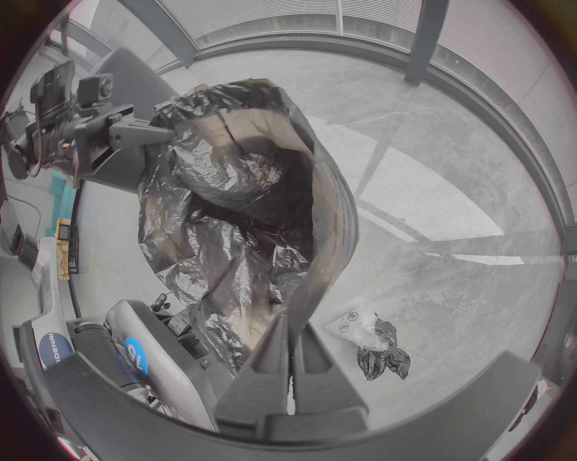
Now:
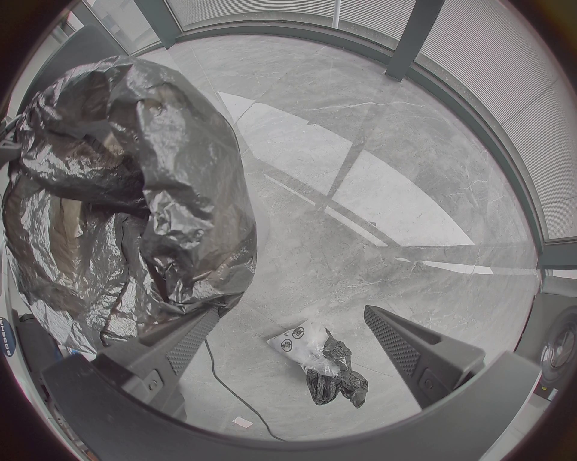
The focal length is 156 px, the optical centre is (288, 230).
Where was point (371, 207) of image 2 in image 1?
[405, 208]
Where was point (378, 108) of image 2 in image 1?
[402, 117]
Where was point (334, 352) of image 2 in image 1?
[383, 329]
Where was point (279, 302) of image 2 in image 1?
[334, 293]
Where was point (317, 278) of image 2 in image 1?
[365, 271]
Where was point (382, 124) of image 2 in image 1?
[408, 132]
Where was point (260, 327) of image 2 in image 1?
[317, 316]
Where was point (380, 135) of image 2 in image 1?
[408, 143]
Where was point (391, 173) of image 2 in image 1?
[419, 177]
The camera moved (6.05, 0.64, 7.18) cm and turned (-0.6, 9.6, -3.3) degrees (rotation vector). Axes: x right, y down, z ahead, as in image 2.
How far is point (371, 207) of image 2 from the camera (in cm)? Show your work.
Same point in image 1: (405, 208)
Lens distortion: too large to triangulate
Depth ≈ 31.3 cm
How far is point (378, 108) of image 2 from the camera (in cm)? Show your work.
Same point in image 1: (402, 117)
Lens distortion: too large to triangulate
Depth ≈ 33.6 cm
